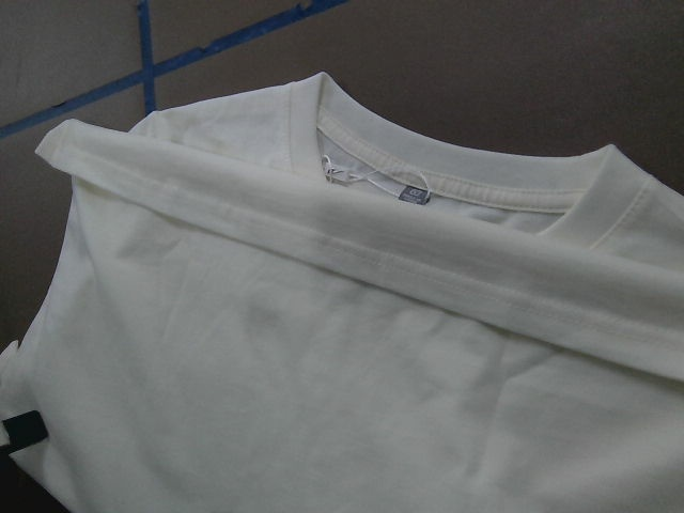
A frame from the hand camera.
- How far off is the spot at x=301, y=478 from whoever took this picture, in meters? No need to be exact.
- 0.29 m
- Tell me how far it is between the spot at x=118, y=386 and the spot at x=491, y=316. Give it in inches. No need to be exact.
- 10 in
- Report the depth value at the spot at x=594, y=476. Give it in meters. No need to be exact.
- 0.23 m
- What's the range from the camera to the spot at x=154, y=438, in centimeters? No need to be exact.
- 32 cm
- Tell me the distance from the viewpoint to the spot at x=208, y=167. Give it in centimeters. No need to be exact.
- 33 cm
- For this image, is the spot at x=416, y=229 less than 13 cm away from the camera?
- no
